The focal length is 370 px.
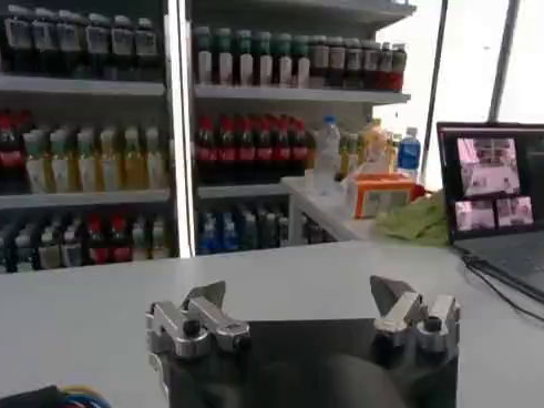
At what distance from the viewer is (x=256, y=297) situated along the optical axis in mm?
508

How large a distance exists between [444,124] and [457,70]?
179.6 cm

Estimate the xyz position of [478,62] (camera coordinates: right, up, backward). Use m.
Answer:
(1.286, 0.881, -2.220)

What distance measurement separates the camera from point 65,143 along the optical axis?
4.043 ft

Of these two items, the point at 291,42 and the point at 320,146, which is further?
the point at 291,42

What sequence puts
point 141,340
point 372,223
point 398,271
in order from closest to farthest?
1. point 141,340
2. point 398,271
3. point 372,223

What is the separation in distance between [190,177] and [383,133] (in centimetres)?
64.0

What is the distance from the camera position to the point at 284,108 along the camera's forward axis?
1697mm

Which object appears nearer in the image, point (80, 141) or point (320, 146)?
point (320, 146)

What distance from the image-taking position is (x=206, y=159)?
4.378ft

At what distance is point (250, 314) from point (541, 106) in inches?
113.06

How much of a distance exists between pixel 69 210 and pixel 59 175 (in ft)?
0.94

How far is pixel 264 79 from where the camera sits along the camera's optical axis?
4.451 ft

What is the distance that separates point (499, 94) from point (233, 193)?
1.96 m

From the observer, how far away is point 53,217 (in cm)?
142.8

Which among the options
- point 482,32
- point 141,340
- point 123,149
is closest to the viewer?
point 141,340

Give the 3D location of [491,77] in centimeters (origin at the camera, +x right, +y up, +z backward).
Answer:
(140.5, 81.2, -227.1)

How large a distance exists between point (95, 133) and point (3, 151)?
0.27 m

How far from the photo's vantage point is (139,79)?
1279 mm

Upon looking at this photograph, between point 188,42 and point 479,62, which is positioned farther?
point 479,62

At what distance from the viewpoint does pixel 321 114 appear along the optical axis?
5.781ft

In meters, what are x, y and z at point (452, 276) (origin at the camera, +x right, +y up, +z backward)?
(0.294, -0.118, -0.578)

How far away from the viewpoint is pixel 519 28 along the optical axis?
2.23m
